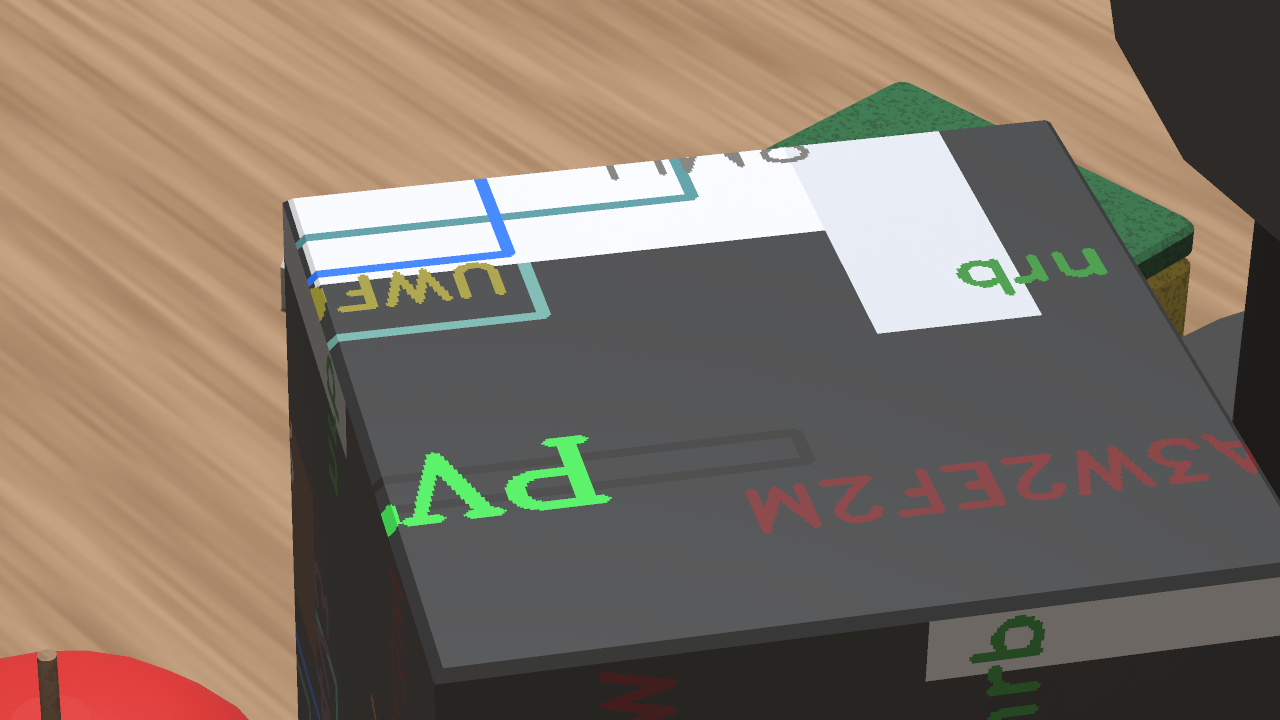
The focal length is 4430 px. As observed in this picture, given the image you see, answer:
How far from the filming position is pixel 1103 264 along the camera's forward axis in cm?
37.5

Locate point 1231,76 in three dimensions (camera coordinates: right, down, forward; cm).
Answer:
(7.9, -3.8, 59.5)

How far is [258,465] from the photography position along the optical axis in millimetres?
721

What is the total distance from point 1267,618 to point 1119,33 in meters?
0.27

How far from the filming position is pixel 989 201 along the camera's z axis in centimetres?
38.3

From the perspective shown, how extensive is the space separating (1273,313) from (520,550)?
31.3 cm

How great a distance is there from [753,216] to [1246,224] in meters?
0.42

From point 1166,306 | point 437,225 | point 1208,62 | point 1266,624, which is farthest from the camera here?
point 1166,306

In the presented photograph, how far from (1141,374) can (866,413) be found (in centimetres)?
2.4

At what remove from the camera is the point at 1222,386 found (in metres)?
0.68

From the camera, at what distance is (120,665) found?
0.58 metres

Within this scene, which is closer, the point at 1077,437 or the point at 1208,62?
the point at 1077,437

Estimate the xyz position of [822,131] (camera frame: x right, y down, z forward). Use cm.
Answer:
(3.0, -3.8, 73.3)

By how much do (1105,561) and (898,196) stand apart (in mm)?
55

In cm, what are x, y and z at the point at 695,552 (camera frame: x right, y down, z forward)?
(0.4, 1.5, 33.9)

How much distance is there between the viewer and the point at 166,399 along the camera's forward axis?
73.6cm

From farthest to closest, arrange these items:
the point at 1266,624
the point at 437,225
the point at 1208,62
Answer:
the point at 1208,62
the point at 437,225
the point at 1266,624

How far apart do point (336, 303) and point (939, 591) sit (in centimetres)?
6.2

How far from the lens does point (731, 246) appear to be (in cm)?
37.6

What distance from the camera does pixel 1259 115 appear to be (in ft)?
1.95

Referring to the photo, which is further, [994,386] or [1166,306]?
[1166,306]

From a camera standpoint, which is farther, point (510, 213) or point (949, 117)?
point (949, 117)

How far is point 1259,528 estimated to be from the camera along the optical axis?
343 mm
